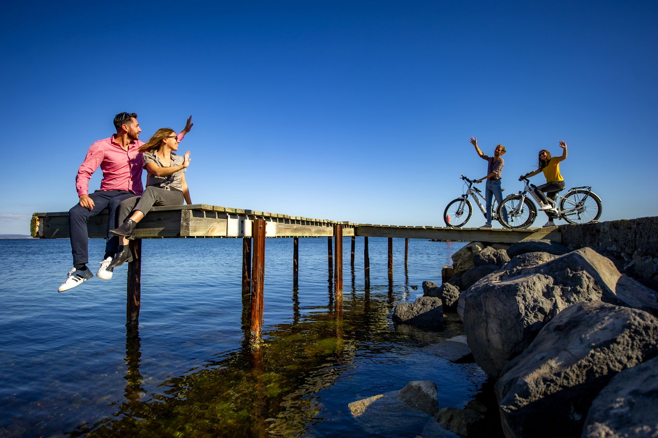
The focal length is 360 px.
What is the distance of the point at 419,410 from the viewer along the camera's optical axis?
450cm

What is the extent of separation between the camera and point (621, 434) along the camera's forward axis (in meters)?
2.09

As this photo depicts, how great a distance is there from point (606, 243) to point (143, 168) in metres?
9.50

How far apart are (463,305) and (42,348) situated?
821 cm

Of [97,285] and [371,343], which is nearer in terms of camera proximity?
[371,343]

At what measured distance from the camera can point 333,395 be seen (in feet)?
16.8

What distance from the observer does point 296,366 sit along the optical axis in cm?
630

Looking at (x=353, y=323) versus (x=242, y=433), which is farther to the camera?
(x=353, y=323)

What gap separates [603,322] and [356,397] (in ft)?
10.7

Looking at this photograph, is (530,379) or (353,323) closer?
(530,379)

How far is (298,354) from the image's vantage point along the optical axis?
6.93 m

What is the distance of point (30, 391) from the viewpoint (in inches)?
211

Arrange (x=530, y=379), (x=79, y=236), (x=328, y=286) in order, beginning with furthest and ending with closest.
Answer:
1. (x=328, y=286)
2. (x=79, y=236)
3. (x=530, y=379)

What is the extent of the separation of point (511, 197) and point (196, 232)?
10.1m

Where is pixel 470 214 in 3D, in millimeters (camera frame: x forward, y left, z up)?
(12811, -5021, 163)

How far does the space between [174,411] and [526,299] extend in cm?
461

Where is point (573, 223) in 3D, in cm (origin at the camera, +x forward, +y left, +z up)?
(1074, -727, -15)

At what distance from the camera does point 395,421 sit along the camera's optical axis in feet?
14.1

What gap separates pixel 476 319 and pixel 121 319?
925cm

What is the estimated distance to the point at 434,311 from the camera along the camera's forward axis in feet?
30.5

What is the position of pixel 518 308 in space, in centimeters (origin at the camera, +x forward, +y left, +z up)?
(414, -217, -103)

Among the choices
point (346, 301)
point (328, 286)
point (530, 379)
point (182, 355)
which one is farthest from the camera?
point (328, 286)

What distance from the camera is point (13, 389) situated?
539cm
